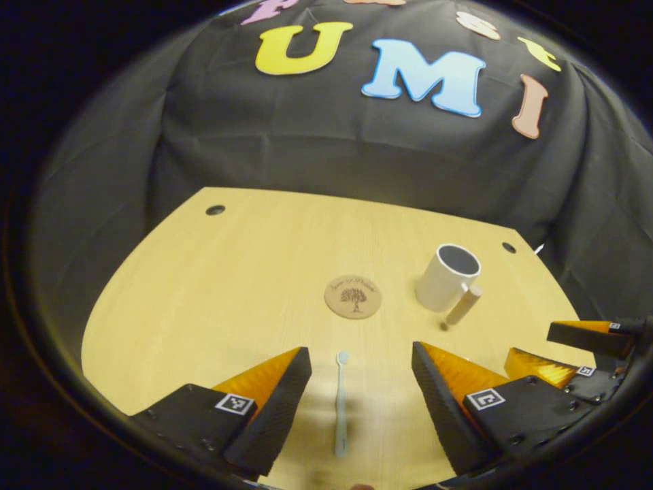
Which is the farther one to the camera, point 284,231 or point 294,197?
point 294,197

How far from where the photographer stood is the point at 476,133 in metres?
0.504

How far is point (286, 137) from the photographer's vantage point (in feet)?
2.178

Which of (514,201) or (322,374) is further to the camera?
(514,201)

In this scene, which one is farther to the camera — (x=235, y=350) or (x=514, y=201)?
(x=514, y=201)

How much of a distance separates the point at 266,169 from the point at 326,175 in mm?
230

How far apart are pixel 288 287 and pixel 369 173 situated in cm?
53.6

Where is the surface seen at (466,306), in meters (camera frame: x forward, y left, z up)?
(0.250, -0.195, -0.100)

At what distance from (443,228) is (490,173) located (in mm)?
328

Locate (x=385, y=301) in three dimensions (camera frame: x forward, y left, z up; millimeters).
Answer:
(347, -98, -108)

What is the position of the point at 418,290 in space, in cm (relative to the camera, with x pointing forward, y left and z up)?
(34.9, -16.0, -9.2)

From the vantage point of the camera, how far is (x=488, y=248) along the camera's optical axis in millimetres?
532

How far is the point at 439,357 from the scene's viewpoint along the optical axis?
10.0 centimetres

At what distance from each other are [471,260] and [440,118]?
0.557 m

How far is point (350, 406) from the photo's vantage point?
19.3 cm

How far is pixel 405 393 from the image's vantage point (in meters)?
0.207

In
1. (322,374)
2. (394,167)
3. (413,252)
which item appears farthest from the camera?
(394,167)

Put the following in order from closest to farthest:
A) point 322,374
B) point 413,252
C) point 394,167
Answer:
1. point 322,374
2. point 413,252
3. point 394,167

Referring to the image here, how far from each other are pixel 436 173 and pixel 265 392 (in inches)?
30.83

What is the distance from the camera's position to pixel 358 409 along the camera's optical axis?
0.189m

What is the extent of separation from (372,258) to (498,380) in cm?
39.2

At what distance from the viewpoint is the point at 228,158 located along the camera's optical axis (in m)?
0.738

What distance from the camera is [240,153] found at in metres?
0.720
